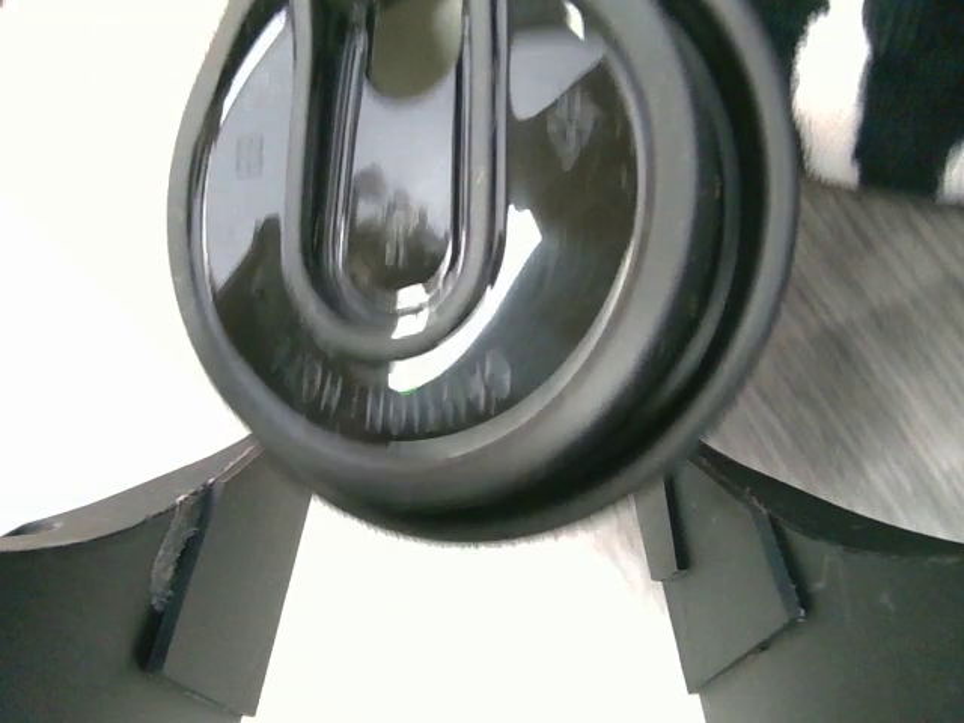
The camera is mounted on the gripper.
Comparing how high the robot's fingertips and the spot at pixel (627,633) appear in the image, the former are higher.
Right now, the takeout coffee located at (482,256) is 3.4 in from the gripper tips.
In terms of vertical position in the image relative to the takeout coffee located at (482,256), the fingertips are further down.
